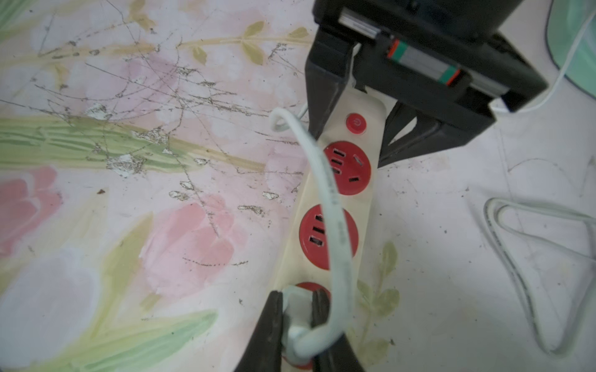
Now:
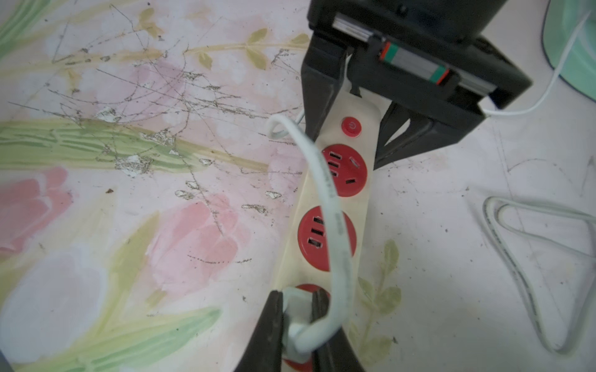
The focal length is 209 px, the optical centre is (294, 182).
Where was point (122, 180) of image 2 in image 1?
[114, 181]
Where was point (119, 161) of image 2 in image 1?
[110, 160]
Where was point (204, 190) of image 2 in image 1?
[199, 190]
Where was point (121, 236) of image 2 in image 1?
[114, 238]
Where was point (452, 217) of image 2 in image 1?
[452, 218]
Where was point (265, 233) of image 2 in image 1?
[262, 235]
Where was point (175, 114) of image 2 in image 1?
[169, 112]
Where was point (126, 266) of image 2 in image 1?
[120, 269]
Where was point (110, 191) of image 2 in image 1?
[101, 191]
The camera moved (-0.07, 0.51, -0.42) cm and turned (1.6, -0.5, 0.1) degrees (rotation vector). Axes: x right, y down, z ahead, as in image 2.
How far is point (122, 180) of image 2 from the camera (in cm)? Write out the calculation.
Match in image 1: (114, 181)
Lens distortion: small
With the camera's turn undone = (114, 181) rotated by (-1.6, 0.5, -0.1) degrees = (117, 187)
Disparity in y = 187 - 180 = 7 px, too small to triangulate
Depth: about 16.8 cm
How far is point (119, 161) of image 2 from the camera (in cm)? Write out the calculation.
Match in image 1: (110, 160)
Lens distortion: small
With the camera's turn undone = (110, 160) rotated by (-1.6, 0.5, -0.1) degrees = (114, 166)
Disparity in x = 114 - 119 = -5 px, too small to triangulate
Depth: about 17.2 cm
